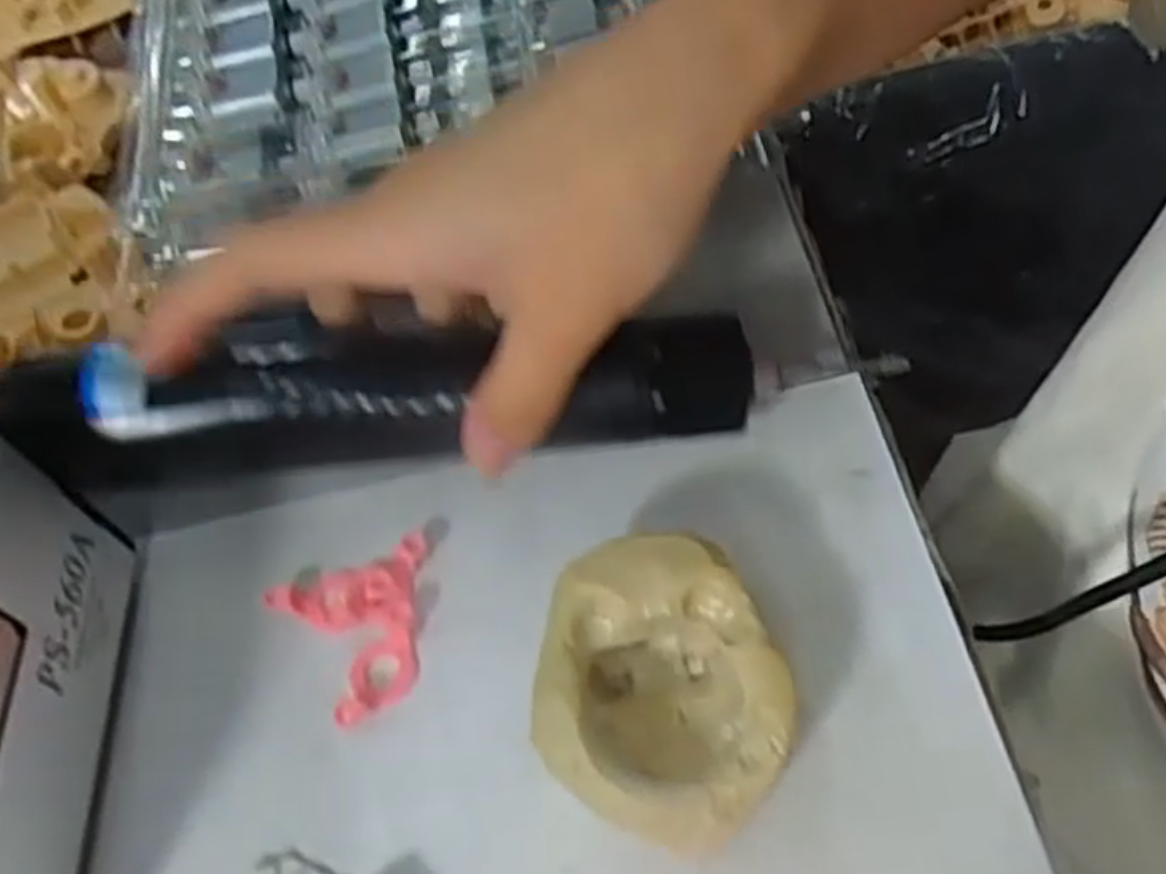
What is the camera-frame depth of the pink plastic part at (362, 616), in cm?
28.9
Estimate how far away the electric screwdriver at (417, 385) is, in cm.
28.8
